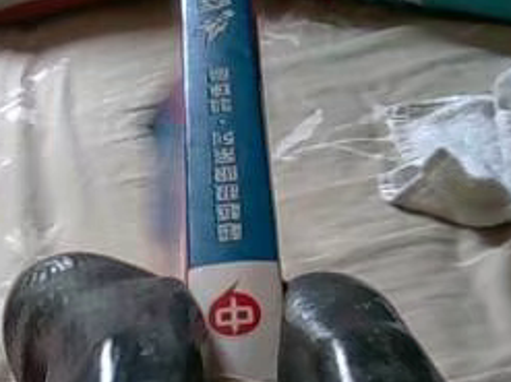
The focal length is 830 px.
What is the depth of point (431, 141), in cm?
65.8
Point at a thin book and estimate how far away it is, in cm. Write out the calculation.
Location: (220, 96)
Endpoints: (182, 110), (261, 104)
Apparent size = √((261 − 182)² + (110 − 104)²) = 79 px
True size ≈ 1.0 cm
Depth = focal length × true size / apparent size = 830 × 1.0 / 79 = 10.5 cm
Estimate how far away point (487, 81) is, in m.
0.719
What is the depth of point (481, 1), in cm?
75.1
